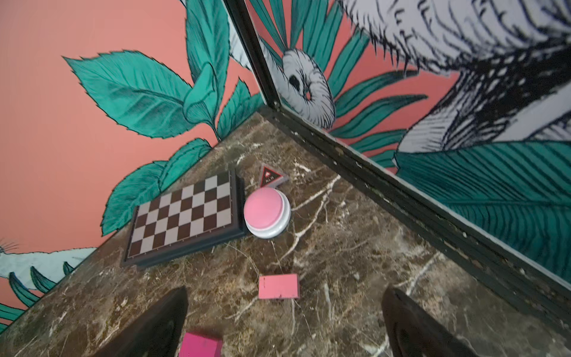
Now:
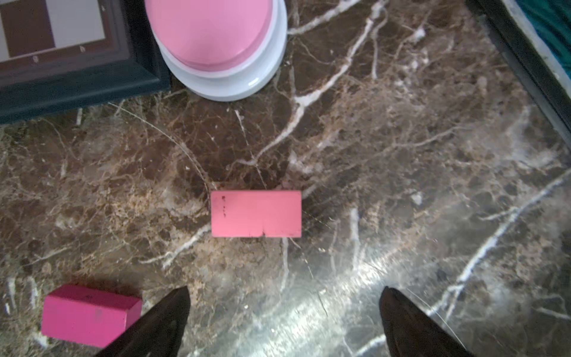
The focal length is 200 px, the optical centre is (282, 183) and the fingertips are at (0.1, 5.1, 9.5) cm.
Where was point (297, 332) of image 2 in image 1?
out of view
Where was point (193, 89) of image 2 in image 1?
[255, 235]
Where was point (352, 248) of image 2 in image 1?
[327, 306]
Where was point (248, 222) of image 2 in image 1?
[274, 290]
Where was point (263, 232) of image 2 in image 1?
[280, 294]
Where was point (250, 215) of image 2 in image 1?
[275, 286]
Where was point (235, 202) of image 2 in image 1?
[269, 280]
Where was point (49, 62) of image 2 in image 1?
[213, 232]
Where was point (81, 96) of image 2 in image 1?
[216, 241]
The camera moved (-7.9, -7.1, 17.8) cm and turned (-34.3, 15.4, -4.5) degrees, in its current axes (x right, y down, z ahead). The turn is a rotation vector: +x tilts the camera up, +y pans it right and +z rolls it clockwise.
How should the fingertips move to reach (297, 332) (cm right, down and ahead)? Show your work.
In image 1: out of view, so can't triangulate
Estimated depth ≈ 15.1 cm
Right of the camera ≈ 1.1 cm
Down from the camera ≈ 10.5 cm
Offset = (right, down, depth) − fingertips = (1.1, 10.5, 15.1) − (0.1, 5.1, 9.5) = (1.0, 5.4, 5.6) cm
Between the fingers? no
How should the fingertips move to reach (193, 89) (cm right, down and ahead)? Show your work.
In image 1: (255, 235)
Lens distortion: small, but non-square pixels can throw off triangulation
Estimated depth ≈ 13.6 cm
Right of the camera ≈ -6.1 cm
Down from the camera ≈ -5.9 cm
Offset = (right, down, depth) − fingertips = (-6.1, -5.9, 13.6) − (0.1, 5.1, 9.5) = (-6.2, -11.0, 4.1) cm
Between the fingers? no
